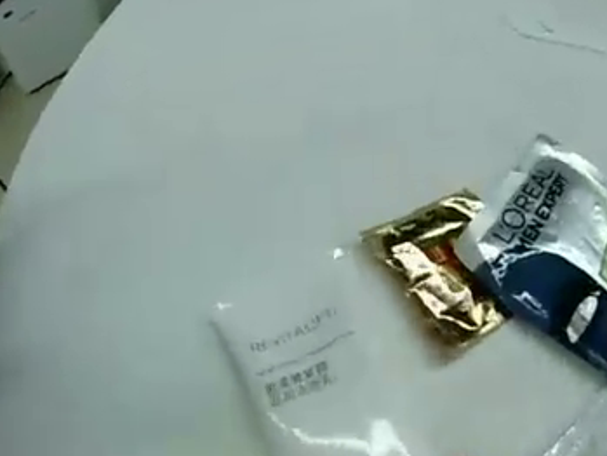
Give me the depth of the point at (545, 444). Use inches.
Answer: Around 4.0 in
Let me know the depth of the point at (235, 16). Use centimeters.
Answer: Around 31.3 cm
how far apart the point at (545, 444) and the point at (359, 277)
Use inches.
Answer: Around 4.1 in
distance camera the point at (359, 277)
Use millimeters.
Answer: Around 152 mm
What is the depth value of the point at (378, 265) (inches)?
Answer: Around 6.0 in
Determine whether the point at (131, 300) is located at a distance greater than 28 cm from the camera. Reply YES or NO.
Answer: NO
